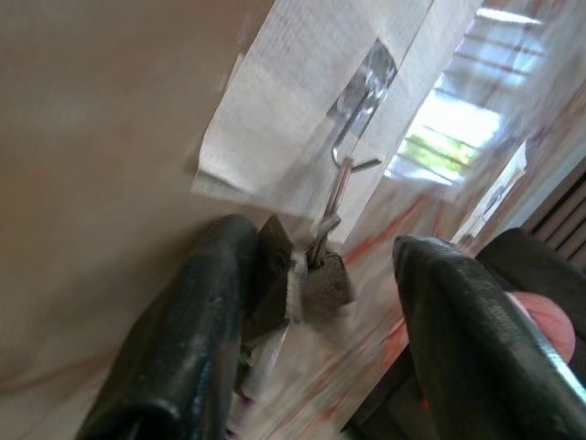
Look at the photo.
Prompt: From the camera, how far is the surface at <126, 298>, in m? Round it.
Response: Approximately 0.10 meters.

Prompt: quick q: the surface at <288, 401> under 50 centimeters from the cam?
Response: Yes.

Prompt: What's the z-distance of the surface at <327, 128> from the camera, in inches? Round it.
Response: Estimated at 4 inches.

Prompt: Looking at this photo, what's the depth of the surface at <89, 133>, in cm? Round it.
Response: Depth: 7 centimeters.

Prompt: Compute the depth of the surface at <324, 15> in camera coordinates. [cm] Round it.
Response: Roughly 9 centimeters from the viewpoint.

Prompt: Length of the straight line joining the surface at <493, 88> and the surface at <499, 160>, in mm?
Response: They're about 114 millimeters apart.

